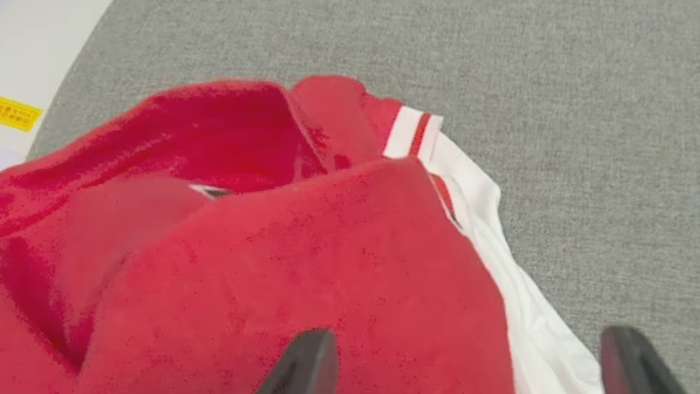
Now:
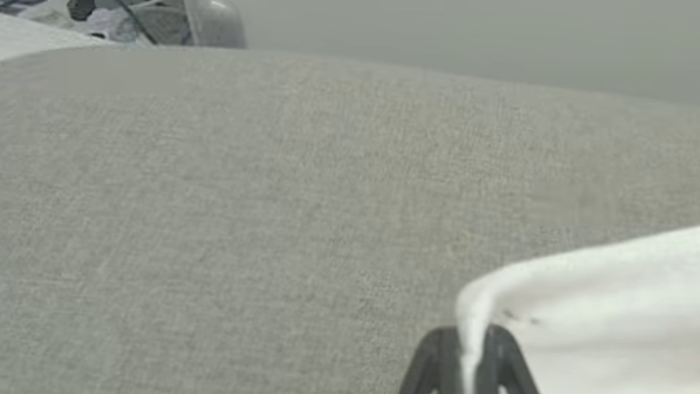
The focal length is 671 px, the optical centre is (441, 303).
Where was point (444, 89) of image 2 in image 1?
out of view
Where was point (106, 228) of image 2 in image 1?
hidden
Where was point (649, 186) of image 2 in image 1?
out of view
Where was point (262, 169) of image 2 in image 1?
[531, 127]
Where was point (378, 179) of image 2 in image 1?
[662, 136]
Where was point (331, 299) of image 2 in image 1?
[644, 297]
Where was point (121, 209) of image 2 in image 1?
hidden
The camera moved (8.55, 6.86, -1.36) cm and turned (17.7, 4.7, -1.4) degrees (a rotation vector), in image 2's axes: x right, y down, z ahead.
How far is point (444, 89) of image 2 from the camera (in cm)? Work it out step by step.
In image 1: out of view, so can't triangulate
Depth by eye ≈ 32.2 cm
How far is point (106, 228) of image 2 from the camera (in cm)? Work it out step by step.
In image 1: hidden, so can't triangulate
Depth by eye ≈ 25.0 cm
